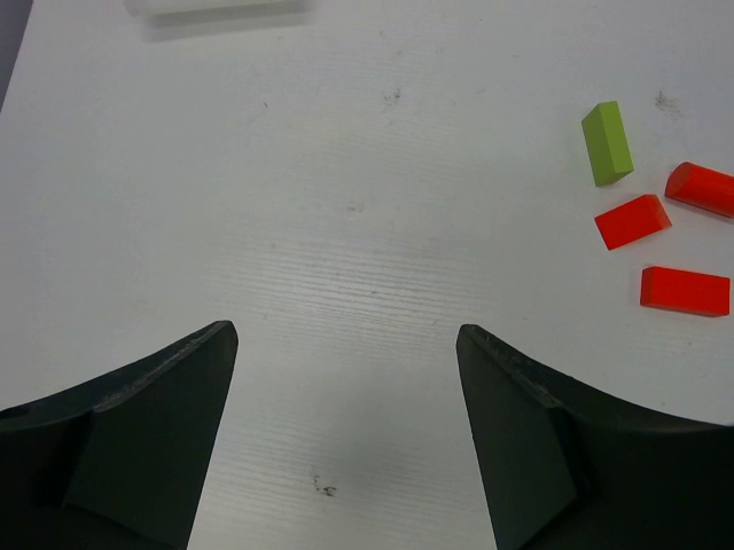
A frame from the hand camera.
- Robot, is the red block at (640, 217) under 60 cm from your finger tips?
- Yes.
